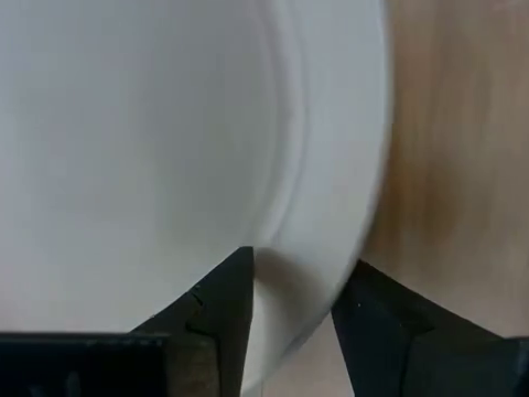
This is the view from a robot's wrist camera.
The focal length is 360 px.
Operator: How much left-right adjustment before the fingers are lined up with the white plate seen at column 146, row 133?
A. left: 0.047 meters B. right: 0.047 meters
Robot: A
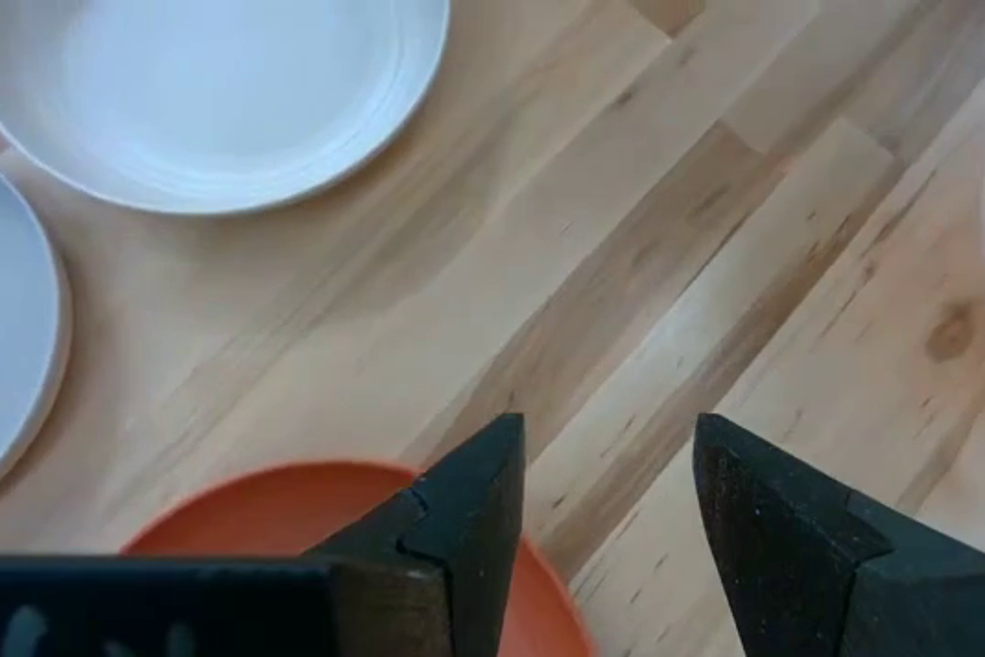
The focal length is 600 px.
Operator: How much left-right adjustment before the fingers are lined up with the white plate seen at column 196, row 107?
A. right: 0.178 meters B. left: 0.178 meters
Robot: B
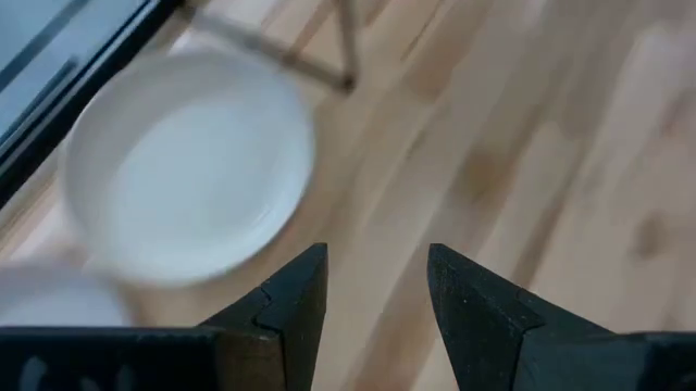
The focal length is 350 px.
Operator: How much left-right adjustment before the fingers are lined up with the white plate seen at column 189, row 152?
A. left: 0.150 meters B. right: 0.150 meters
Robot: A
